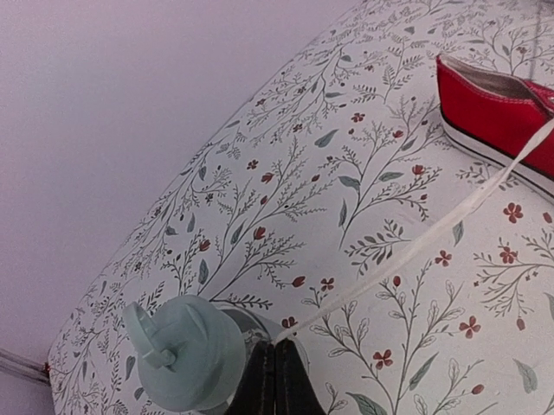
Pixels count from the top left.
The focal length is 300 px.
Guess how far the point at (x=279, y=76) is from the lens. I need it in centimeters.
48.3
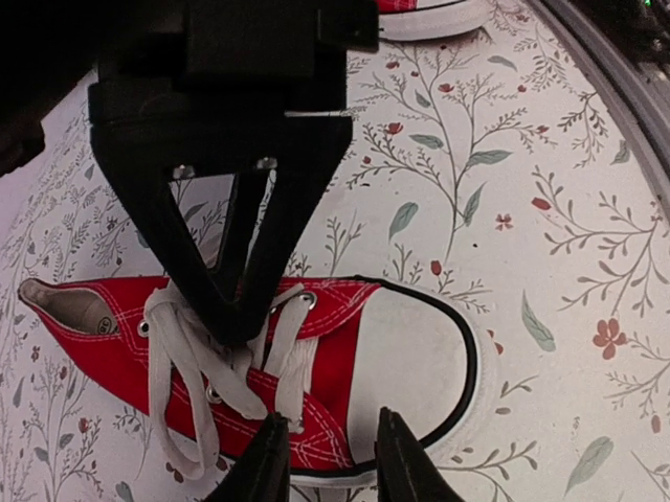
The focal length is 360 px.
Guess how far the point at (x=213, y=189) is from the lens. I need it in centimeters.
25.2
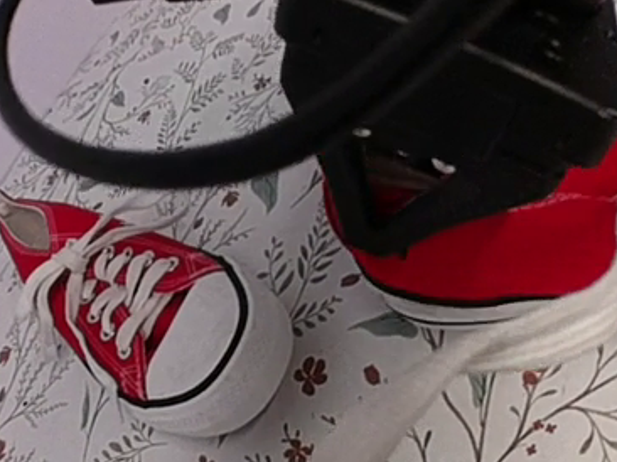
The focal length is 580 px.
Guess how far the point at (x=132, y=457) is from the lens. I need it in centimeters.
27.1
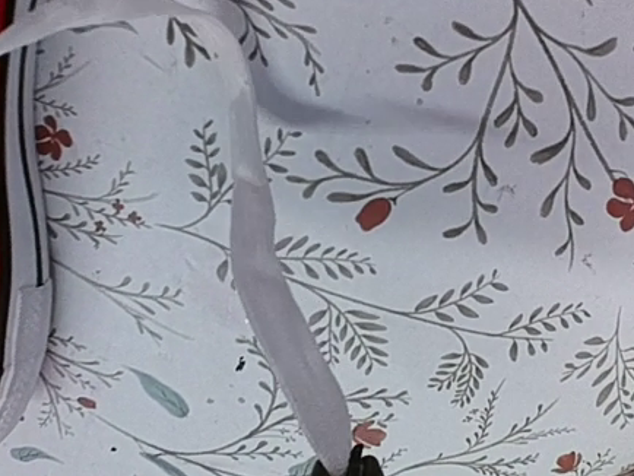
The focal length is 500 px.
Guess how far the point at (x=444, y=184) is from the lens. I need it in centimeters.
13.3
